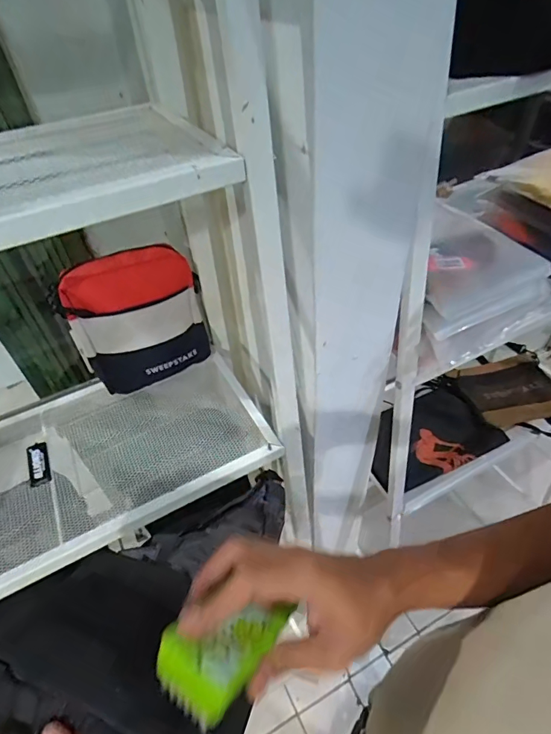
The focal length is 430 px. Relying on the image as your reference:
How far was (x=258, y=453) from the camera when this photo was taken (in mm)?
552

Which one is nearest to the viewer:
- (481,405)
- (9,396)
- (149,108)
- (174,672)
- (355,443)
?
(174,672)

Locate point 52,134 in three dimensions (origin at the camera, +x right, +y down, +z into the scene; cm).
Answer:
(-19.9, -20.8, 38.8)

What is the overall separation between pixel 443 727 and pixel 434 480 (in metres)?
0.66

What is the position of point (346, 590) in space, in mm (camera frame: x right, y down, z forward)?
(50, 157, 306)

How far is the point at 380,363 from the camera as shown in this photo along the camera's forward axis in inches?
23.06

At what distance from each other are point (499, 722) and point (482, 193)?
2.673 feet

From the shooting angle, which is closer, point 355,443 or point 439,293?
point 439,293

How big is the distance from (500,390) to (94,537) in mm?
908

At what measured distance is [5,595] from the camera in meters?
0.46

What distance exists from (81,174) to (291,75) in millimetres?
176

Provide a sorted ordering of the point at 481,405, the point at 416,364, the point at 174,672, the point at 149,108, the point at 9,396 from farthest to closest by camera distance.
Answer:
the point at 9,396
the point at 481,405
the point at 416,364
the point at 149,108
the point at 174,672

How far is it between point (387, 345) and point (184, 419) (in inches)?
11.43

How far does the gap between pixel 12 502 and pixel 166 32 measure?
540 millimetres

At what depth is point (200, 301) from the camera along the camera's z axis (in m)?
0.65

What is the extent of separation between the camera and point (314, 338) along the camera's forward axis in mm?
502

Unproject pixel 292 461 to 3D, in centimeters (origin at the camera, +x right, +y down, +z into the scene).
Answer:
(2.2, 12.8, 58.5)

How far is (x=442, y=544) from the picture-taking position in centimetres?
36.2

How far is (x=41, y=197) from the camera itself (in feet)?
0.99

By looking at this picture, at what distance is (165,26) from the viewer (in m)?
0.42

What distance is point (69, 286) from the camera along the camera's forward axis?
0.54m

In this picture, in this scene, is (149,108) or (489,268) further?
(489,268)

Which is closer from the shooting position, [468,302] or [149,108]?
[149,108]
